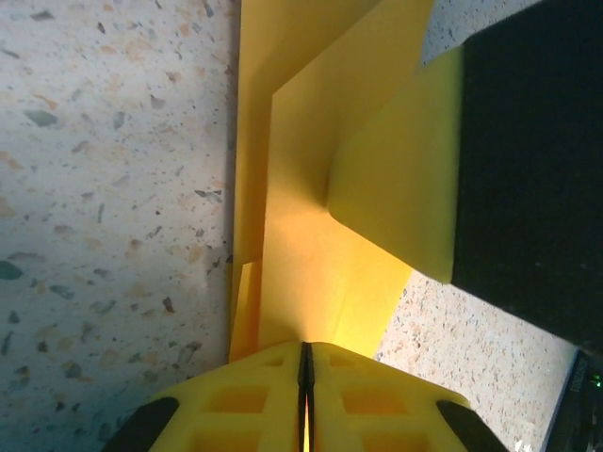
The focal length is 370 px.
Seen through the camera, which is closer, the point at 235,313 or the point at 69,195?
the point at 69,195

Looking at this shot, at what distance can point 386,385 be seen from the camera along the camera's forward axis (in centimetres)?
6.9

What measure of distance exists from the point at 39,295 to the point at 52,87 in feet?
0.120

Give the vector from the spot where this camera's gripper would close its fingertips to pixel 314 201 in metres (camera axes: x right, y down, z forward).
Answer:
(0.002, -0.040, 0.005)

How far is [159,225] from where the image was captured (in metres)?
0.077

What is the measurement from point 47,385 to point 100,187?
1.43 inches

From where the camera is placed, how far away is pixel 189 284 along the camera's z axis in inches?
3.22

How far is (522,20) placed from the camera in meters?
0.049

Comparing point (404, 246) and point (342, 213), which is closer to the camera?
point (404, 246)

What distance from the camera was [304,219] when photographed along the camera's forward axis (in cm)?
9.6

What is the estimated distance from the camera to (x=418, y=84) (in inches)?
2.37

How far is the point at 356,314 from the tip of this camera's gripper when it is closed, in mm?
30

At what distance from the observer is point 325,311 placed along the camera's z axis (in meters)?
0.102

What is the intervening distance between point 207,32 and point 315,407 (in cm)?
8.3

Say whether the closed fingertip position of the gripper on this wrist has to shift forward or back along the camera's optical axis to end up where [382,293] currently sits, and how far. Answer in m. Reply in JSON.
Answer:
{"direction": "forward", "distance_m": 0.036}

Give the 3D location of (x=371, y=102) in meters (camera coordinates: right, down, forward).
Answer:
(0.022, -0.039, 0.114)

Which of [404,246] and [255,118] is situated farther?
[255,118]

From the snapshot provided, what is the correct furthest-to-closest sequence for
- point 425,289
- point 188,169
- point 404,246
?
1. point 425,289
2. point 188,169
3. point 404,246

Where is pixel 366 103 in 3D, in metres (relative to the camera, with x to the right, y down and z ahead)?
(0.020, -0.038, 0.112)

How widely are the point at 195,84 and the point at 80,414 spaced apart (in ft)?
0.233

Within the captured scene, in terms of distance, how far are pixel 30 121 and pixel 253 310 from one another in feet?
0.194

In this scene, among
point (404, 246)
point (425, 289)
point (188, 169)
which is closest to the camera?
point (404, 246)

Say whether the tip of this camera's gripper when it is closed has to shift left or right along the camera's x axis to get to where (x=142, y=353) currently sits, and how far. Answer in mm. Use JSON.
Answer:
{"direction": "left", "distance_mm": 34}

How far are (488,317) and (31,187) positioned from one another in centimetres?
21.2

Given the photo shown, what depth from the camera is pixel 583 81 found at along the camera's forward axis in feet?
0.149

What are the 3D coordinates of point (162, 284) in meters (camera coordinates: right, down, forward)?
(-0.029, 0.013, 0.078)

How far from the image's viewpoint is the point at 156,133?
0.252 feet
